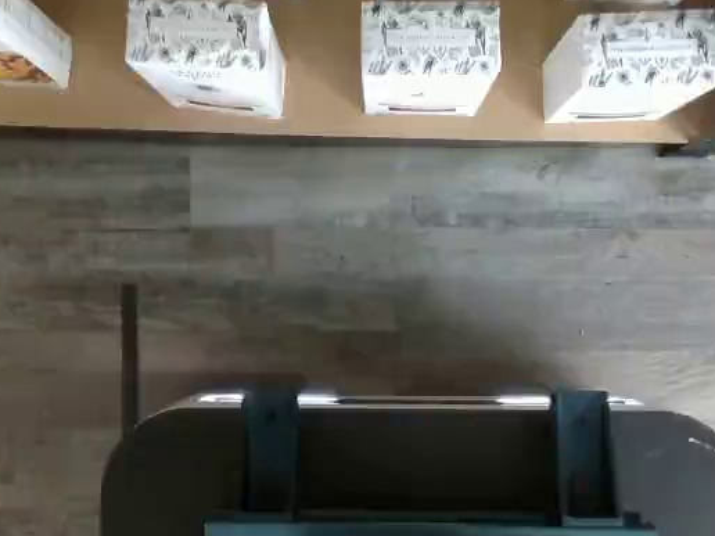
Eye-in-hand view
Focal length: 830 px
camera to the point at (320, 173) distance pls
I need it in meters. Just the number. 0.991
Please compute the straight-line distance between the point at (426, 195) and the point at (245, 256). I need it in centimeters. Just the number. 22.5
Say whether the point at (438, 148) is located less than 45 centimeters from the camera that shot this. No.
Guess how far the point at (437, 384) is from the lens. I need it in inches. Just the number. 38.5
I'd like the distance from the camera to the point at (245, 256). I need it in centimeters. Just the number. 99.0
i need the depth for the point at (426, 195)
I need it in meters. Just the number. 0.986
